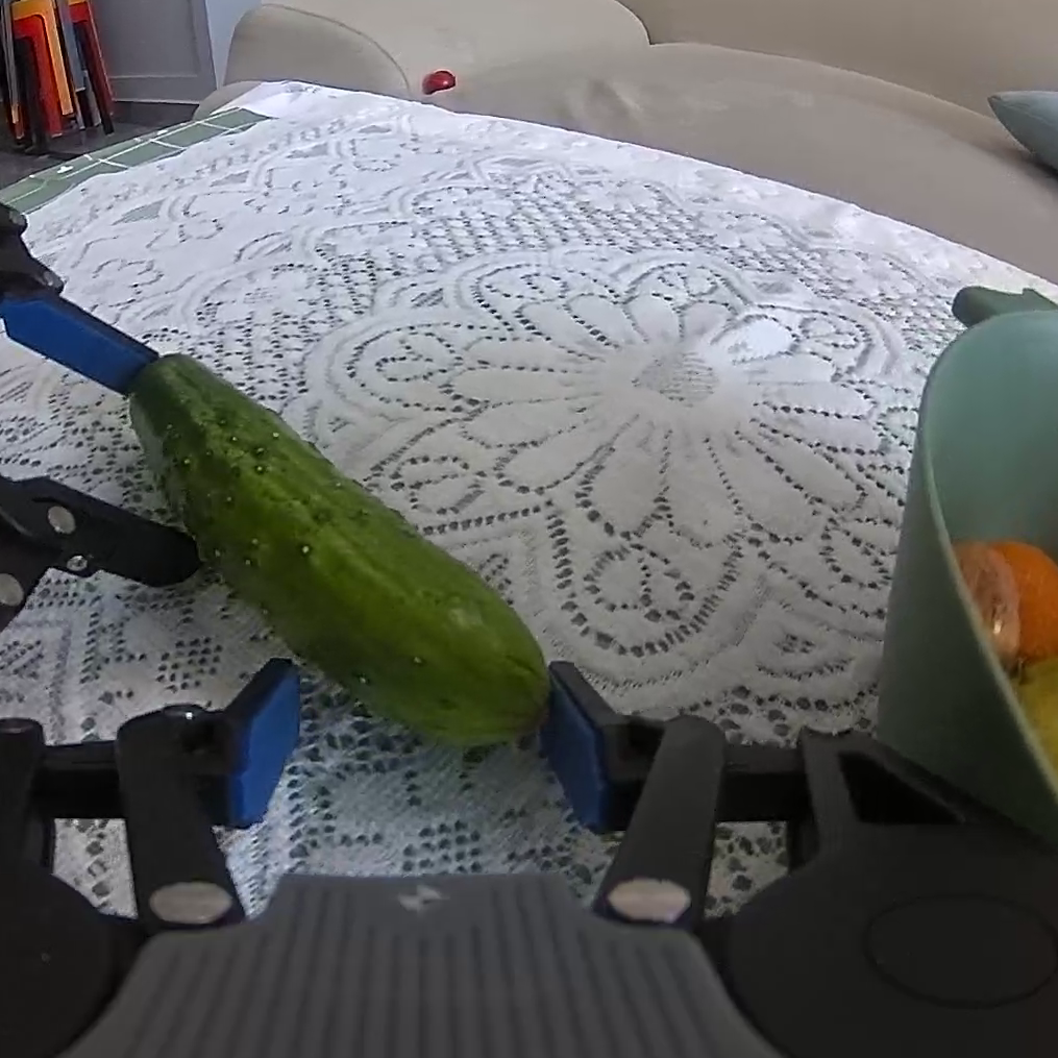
Operator: Estimate the green fruit at column 361, row 596's real width, not how big it looks in the image. In cm, please. Answer in JSON.
Robot: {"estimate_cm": 3.2}
Operator: Give me the depth of the green fruit at column 361, row 596. In cm, please. Answer in JSON.
Robot: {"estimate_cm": 13.4}
